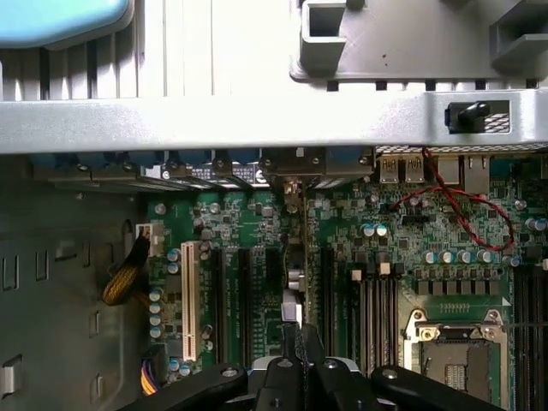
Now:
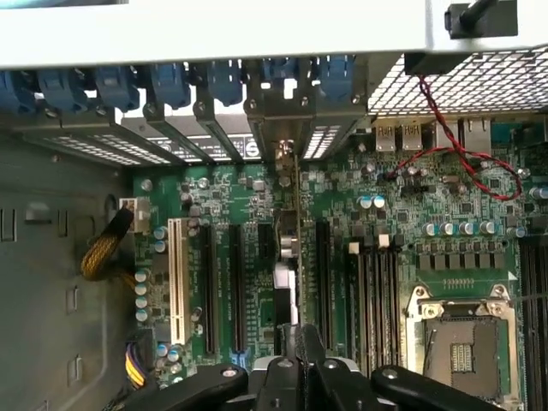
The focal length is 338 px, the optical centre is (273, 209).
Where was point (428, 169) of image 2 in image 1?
[429, 199]
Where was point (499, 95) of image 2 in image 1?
hidden
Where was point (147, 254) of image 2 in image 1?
[161, 274]
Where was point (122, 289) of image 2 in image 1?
[137, 307]
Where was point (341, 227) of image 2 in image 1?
[344, 252]
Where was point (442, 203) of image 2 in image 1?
[441, 231]
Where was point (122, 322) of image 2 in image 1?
[136, 337]
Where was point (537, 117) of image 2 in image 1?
[534, 155]
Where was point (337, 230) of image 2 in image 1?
[341, 255]
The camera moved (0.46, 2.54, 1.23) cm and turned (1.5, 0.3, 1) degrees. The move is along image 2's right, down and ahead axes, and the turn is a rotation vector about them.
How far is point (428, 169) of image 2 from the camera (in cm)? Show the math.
Same point in image 1: (429, 199)
Lens distortion: small
With the camera's turn undone = (429, 199) rotated by (-1.5, -0.3, -1) degrees = (427, 205)
Parallax in y = 205 − 169 = 36 px
Pixels from centre = 205 − 209 = -4 px
Depth = (focal length × move down − pixels from centre × move ahead) ÷ parallax = (338 × 2.54 − (-4) × 1.23) ÷ 36 = (858.52 − (-4.92)) ÷ 36 = 863.44 ÷ 36 = 24.0 cm
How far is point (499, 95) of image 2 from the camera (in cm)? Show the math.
Same point in image 1: hidden, so can't triangulate
Depth ≈ 17.5 cm
